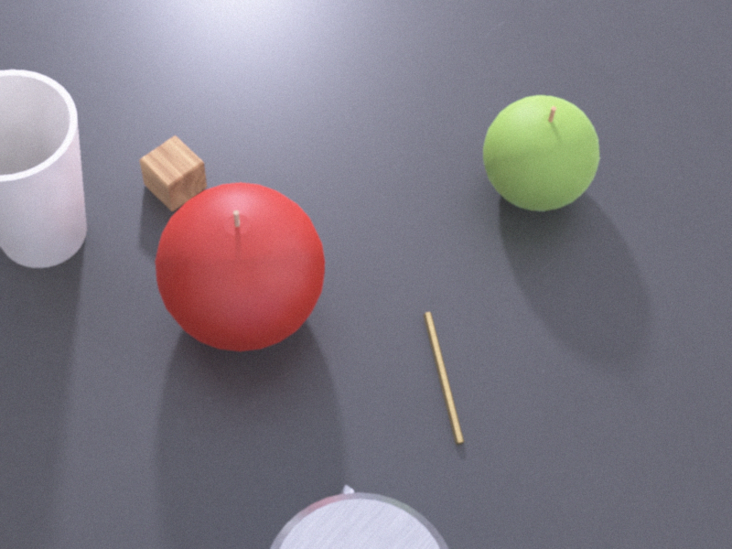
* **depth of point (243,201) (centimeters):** 57
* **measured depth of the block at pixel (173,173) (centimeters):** 64
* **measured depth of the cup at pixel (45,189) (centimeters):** 57
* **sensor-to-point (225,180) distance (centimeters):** 66
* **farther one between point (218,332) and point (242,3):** point (242,3)
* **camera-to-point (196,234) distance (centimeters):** 56
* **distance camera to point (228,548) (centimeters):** 56
